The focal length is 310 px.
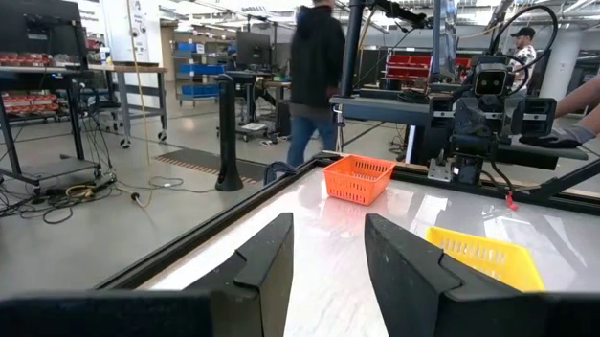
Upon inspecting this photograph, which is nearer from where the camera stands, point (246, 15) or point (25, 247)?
point (25, 247)

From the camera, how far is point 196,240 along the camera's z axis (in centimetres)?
44.1

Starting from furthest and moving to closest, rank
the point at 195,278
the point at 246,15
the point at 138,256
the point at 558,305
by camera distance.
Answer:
the point at 246,15
the point at 138,256
the point at 195,278
the point at 558,305

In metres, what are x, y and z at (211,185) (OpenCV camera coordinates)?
(-0.864, 0.166, 3.052)

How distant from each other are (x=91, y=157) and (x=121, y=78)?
1348 millimetres

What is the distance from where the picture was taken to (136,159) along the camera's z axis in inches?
145.56

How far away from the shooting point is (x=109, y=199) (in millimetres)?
2622

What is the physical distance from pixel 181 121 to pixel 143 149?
1.856m

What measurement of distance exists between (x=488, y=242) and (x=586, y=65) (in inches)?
237.73

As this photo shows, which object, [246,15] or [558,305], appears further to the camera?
[246,15]

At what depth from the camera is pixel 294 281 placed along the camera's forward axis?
14.68 inches

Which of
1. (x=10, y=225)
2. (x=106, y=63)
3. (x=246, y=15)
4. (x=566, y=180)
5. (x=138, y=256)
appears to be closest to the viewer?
(x=566, y=180)

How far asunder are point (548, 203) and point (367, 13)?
3.148 feet

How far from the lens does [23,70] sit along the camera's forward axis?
7.863ft

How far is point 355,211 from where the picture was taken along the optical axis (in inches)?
22.41

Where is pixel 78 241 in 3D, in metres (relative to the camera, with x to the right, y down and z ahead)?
(-1.430, 0.474, 1.990)

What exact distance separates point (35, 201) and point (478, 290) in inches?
129.79

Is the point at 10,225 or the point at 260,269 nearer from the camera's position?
the point at 260,269

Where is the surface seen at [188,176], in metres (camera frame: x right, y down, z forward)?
(-1.161, 0.086, 3.251)

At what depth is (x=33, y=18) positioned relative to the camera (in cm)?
246.7

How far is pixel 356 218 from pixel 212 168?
3.163 metres

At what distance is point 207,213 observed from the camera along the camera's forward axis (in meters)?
2.464

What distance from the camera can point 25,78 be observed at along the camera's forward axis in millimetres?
2522
